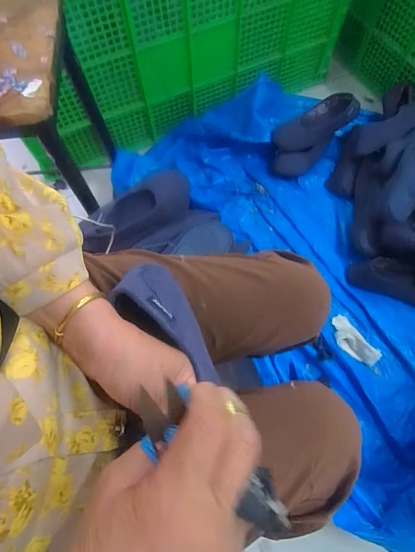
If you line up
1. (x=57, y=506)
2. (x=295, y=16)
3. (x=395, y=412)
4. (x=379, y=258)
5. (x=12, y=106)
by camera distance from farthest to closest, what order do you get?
(x=295, y=16)
(x=379, y=258)
(x=395, y=412)
(x=12, y=106)
(x=57, y=506)

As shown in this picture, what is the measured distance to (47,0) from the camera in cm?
48.1

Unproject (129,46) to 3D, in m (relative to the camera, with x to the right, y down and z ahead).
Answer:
(-0.184, -0.542, 0.752)

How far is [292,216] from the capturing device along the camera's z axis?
92.9 centimetres

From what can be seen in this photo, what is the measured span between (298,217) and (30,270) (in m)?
0.807

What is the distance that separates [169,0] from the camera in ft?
2.340

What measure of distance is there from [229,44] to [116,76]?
332mm

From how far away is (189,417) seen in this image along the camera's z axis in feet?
0.512

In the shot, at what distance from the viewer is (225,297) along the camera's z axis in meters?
0.352

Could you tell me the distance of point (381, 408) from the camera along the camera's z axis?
0.731 meters

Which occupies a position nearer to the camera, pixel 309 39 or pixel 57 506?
pixel 57 506

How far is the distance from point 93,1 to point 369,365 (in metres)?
0.997

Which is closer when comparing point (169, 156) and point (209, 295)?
point (209, 295)

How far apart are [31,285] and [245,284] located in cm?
21.0

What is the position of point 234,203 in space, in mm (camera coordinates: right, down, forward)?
(80, -215, 962)

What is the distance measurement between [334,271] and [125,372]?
0.744 metres

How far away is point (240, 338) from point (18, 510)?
230 millimetres

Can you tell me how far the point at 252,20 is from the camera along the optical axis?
883 millimetres

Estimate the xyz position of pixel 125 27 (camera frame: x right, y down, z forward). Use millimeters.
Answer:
(-185, -557, 714)

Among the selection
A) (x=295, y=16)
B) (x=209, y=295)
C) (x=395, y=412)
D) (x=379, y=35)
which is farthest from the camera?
(x=379, y=35)

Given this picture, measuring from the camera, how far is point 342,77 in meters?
1.162

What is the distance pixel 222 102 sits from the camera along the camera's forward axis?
100.8cm
